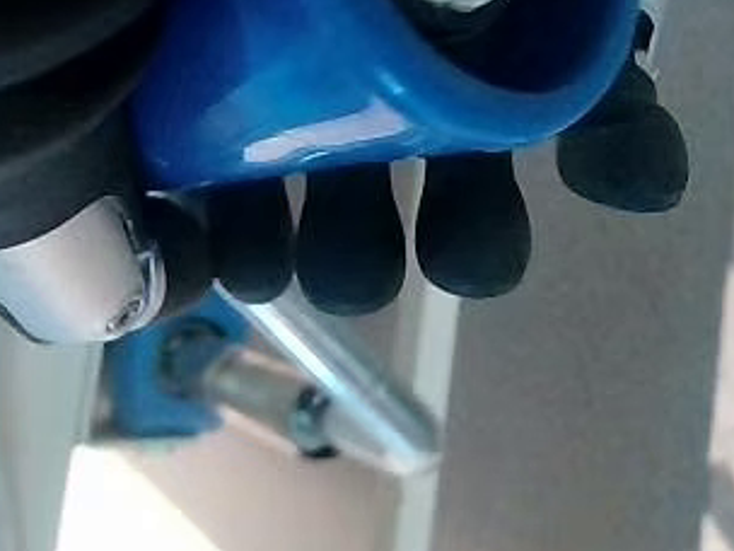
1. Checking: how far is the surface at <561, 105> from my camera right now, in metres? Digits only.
0.060
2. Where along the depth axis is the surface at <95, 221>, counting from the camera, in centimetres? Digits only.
9.1
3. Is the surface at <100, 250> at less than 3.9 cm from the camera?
nope
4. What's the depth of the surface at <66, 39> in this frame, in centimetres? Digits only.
5.6
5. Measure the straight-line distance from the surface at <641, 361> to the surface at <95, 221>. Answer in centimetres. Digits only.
45.6
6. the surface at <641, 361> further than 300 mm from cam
yep
